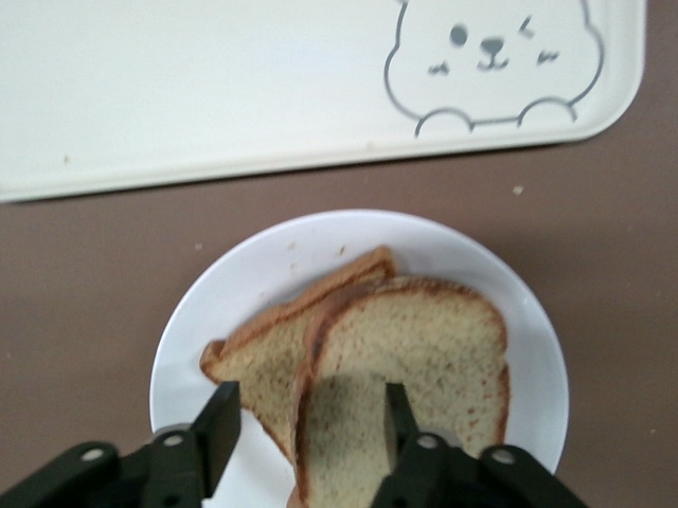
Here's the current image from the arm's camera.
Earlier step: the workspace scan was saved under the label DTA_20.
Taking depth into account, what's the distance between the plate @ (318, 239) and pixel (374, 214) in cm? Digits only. 3.1
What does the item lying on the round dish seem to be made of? It seems to be made of baked dough, like sliced bread.
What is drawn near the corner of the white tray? A winking cartoon animal face
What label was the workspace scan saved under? DTA_20
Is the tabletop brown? Yes, it's brown.
